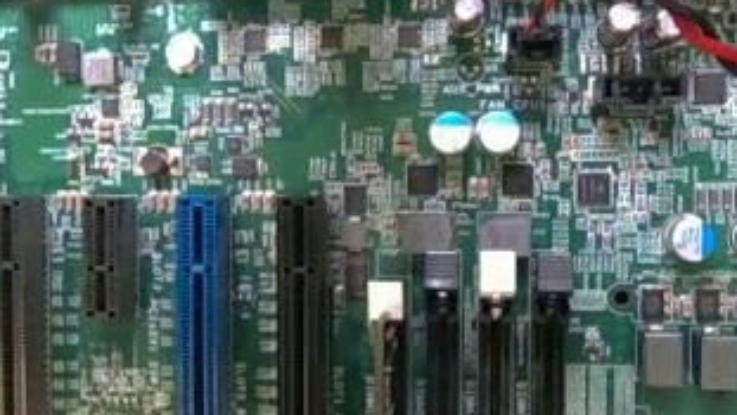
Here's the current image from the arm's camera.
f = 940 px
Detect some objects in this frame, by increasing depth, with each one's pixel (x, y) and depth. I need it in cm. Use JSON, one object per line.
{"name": "silver capacitor", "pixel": [622, 22], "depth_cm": 17.1}
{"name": "black expansion slot", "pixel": [110, 224], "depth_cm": 19.1}

